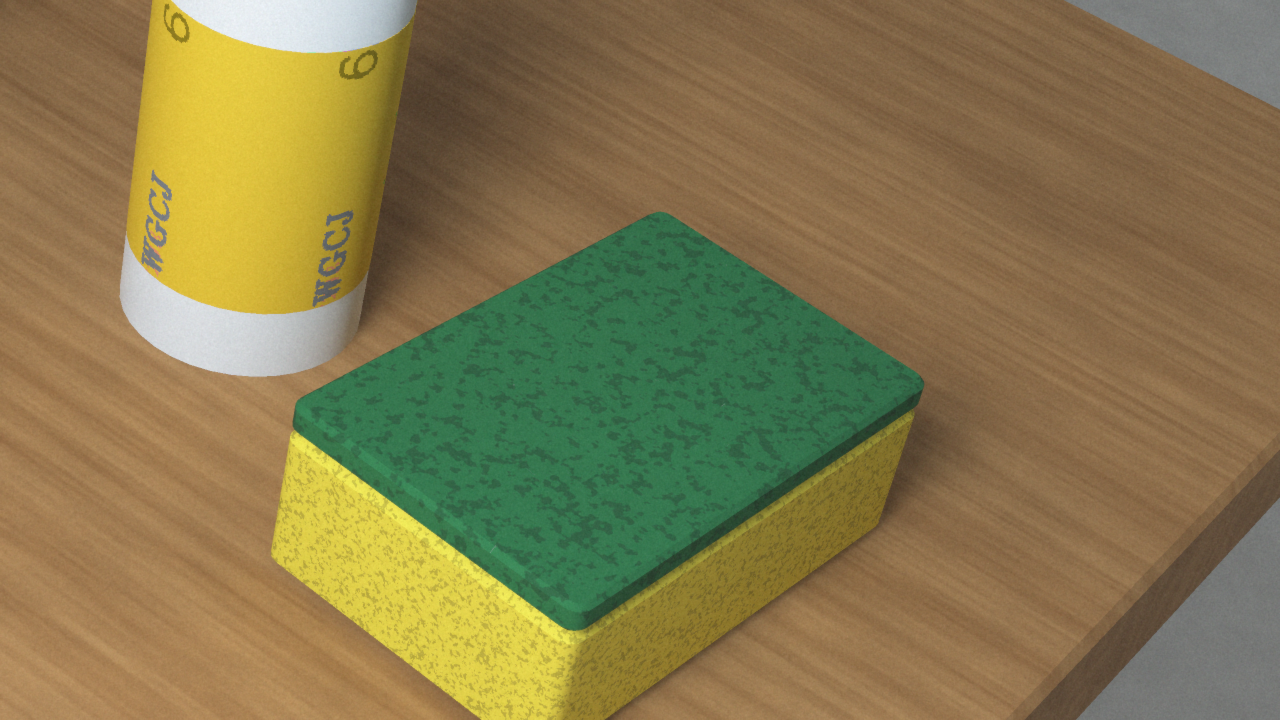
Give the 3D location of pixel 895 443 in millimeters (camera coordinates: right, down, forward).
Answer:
(47, 15, 517)

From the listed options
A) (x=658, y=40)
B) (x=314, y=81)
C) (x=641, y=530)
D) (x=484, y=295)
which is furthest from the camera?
(x=658, y=40)

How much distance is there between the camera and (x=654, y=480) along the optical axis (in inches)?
18.68

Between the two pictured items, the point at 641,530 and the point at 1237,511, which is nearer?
the point at 641,530

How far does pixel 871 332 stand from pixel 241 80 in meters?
0.16

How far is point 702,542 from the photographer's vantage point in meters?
0.47

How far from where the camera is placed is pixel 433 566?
0.46m

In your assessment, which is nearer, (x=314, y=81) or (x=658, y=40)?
(x=314, y=81)

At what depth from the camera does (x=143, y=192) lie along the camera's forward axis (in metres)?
0.52

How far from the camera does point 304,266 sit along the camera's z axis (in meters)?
0.52

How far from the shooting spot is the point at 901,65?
0.68 meters

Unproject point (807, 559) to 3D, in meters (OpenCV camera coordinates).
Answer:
(0.031, 0.036, 0.513)

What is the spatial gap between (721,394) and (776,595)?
0.04 metres

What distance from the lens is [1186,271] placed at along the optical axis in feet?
2.07

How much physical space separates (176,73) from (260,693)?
113 millimetres

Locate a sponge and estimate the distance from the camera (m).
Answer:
[591,473], 0.473 m

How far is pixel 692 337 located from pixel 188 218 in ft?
0.31

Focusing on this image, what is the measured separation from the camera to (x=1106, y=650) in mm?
536
